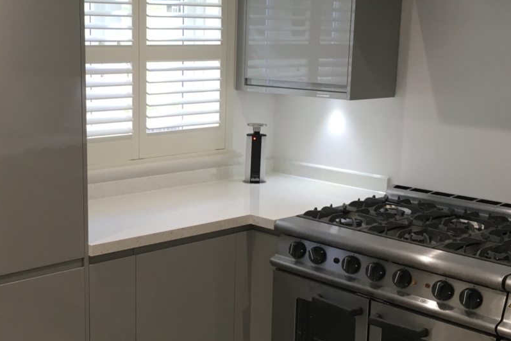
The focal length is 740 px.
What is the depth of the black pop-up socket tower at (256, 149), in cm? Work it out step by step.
Edges: (255, 122), (254, 183)
True span ≈ 30.8 cm
Apparent span = √((255 − 254)² + (183 − 122)²) = 61 px
Depth = focal length × true span ÷ apparent span = 740 × 30.8 ÷ 61 = 373.6 cm
